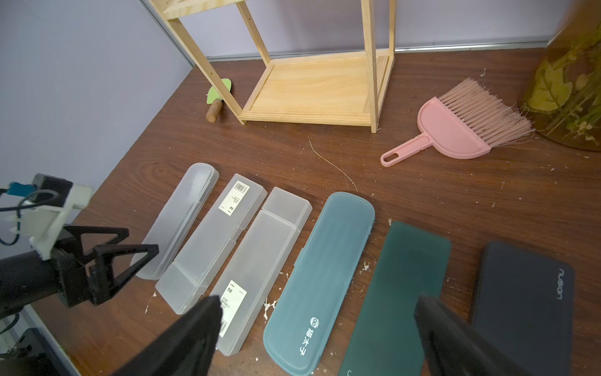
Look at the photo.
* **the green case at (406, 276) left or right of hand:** right
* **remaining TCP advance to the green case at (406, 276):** 4.5 in
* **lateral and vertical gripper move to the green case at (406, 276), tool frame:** right: 4.3 in, down: 4.2 in
